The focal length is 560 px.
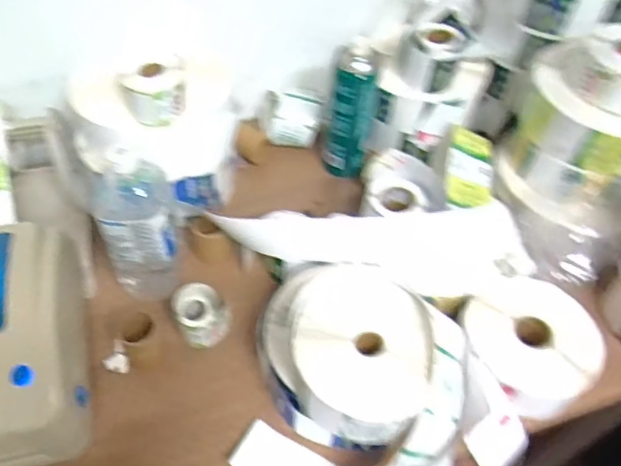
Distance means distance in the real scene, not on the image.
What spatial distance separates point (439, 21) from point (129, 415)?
25.10 inches

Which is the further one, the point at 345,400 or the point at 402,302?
the point at 402,302

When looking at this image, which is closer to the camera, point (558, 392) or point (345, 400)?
point (345, 400)

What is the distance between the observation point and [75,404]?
0.524 m

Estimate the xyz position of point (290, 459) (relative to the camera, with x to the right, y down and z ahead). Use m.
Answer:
(-0.021, 0.236, 0.588)

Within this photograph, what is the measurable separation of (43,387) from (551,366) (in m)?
0.520

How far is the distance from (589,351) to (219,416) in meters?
0.412

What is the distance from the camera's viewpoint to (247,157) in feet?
2.800

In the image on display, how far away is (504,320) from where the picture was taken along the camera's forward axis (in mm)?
641

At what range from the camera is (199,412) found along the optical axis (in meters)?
0.615

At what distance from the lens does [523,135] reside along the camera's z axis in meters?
0.753

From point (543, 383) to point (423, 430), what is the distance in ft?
0.514

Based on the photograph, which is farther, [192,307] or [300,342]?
[192,307]

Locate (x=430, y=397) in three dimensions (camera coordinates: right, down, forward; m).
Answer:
(0.111, 0.153, 0.533)

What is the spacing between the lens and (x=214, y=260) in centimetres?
71.8

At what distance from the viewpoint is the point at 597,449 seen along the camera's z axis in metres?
1.049

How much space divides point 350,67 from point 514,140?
0.798ft

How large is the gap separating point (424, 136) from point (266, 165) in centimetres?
23.9

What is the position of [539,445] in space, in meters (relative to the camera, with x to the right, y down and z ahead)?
(0.457, 0.425, 1.158)

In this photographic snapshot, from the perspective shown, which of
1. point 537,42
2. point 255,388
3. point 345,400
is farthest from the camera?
point 537,42

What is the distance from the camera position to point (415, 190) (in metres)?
0.666

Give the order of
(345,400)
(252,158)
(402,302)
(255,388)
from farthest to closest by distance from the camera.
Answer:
(252,158), (255,388), (402,302), (345,400)

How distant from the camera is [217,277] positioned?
717mm
